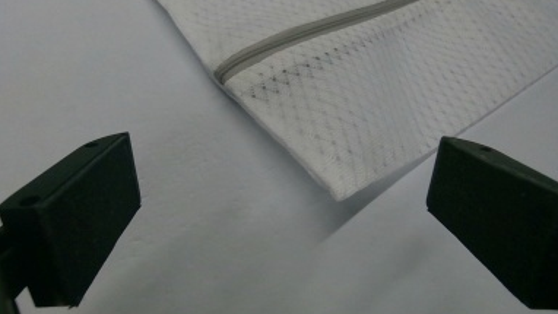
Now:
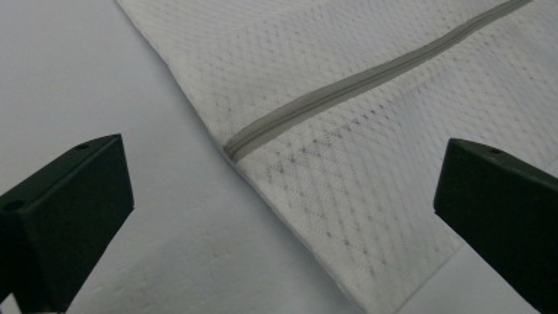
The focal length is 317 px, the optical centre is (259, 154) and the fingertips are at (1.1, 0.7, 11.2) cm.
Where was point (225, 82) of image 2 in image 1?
[217, 22]
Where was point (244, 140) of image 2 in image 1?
[231, 64]
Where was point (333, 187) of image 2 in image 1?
[308, 97]
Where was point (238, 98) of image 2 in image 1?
[228, 33]
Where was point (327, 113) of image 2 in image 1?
[308, 42]
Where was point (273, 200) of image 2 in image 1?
[255, 111]
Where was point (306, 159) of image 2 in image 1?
[286, 78]
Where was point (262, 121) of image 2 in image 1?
[248, 49]
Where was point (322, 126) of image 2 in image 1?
[302, 52]
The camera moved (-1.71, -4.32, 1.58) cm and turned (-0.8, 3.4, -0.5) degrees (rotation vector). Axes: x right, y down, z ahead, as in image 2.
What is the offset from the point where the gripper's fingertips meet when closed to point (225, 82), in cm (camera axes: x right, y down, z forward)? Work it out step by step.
Same point in image 1: (217, 22)
Lens distortion: small
Without the rotation = (217, 22) rotated by (0.8, -3.4, 0.5) degrees = (199, 15)
Shift in y = 15 - 82 = -67 px
Pixels from centre = 15 - 154 = -139 px
Depth = (focal length * move down - pixels from centre * move ahead) / shift = (317 * (-4.32) - (-139) * 1.58) / (-67) = (-1369.44 - (-219.62)) / (-67) = -1149.82 / (-67) = 17.2 cm
Right of the camera = (x - centre x) * depth / focal length = (225 - 259) * 17.2 / 317 = -1.8 cm
Down from the camera = (y - centre y) * depth / focal length = (82 - 154) * 17.2 / 317 = -3.9 cm
Offset = (right, down, depth) - fingertips = (-1.8, -3.9, 17.2) - (1.1, 0.7, 11.2) = (-2.9, -4.6, 6.0) cm
Between the fingers? no
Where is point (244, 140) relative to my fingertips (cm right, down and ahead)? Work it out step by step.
Same point in image 1: (231, 64)
Lens distortion: small
Without the rotation = (231, 64) rotated by (0.8, -3.4, 0.5) degrees = (213, 58)
Shift in y = 58 - 140 = -82 px
Pixels from centre = 58 - 154 = -96 px
Depth = (focal length * move down - pixels from centre * move ahead) / shift = (317 * (-4.32) - (-96) * 1.58) / (-82) = (-1369.44 - (-151.68)) / (-82) = -1217.76 / (-82) = 14.9 cm
Right of the camera = (x - centre x) * depth / focal length = (244 - 259) * 14.9 / 317 = -0.7 cm
Down from the camera = (y - centre y) * depth / focal length = (140 - 154) * 14.9 / 317 = -0.7 cm
Offset = (right, down, depth) - fingertips = (-0.7, -0.7, 14.9) - (1.1, 0.7, 11.2) = (-1.8, -1.4, 3.7) cm
Between the fingers? no
